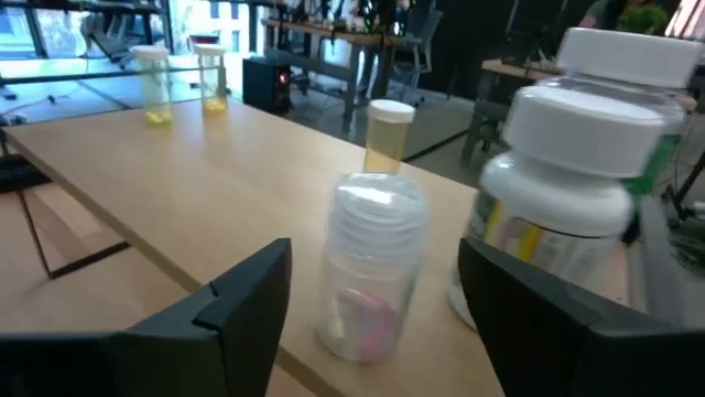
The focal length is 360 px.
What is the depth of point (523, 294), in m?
0.078
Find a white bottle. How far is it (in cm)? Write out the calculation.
Location: (552, 211)
Endpoints: (508, 152), (630, 203)
Size in pixels = √((630 - 508)² + (203 - 152)²) = 132 px
Actual size ≈ 4.1 cm
Distance = focal length · actual size / size in pixels = 360 · 4.1 / 132 = 11.2 cm
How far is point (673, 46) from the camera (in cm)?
14.0
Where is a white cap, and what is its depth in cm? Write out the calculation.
Location: (644, 60)
Endpoints: (626, 81), (633, 33)
Size in pixels = √((633 - 626)² + (81 - 33)²) = 49 px
Actual size ≈ 1.8 cm
Distance = focal length · actual size / size in pixels = 360 · 1.8 / 49 = 13.2 cm
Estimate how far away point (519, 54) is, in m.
2.785
